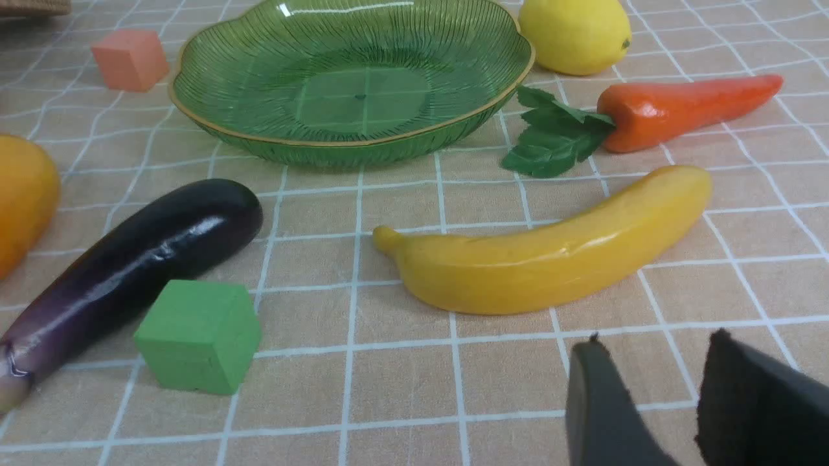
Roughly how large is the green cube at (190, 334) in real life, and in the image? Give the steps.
Actual span ≈ 5.1 cm
Edges: (138, 328), (258, 343)
Span in pixels = sqrt((258 - 138)^2 + (343 - 328)^2) = 121 px
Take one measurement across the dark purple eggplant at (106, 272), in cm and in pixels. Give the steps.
Actual span ≈ 3.9 cm
Edges: (89, 248), (137, 317)
Span in pixels = sqrt((137 - 89)^2 + (317 - 248)^2) = 84 px
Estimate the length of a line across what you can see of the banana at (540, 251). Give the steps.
Actual span ≈ 15.6 cm
Edges: (402, 280), (698, 218)
Span in pixels = sqrt((698 - 402)^2 + (280 - 218)^2) = 302 px
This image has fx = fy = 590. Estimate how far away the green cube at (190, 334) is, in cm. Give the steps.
Depth = focal length * actual span / span in pixels = 590 * 5.1 / 121 = 24.9 cm
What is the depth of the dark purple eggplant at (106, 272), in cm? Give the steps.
Depth = focal length * actual span / span in pixels = 590 * 3.9 / 84 = 27.4 cm
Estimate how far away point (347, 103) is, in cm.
44.0
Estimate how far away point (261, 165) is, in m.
0.382
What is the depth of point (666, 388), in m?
0.248
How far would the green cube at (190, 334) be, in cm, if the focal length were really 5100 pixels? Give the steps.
Depth = focal length * actual span / span in pixels = 5100 * 5.1 / 121 = 215.0 cm
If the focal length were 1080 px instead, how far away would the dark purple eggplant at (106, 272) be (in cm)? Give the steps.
Depth = focal length * actual span / span in pixels = 1080 * 3.9 / 84 = 50.1 cm
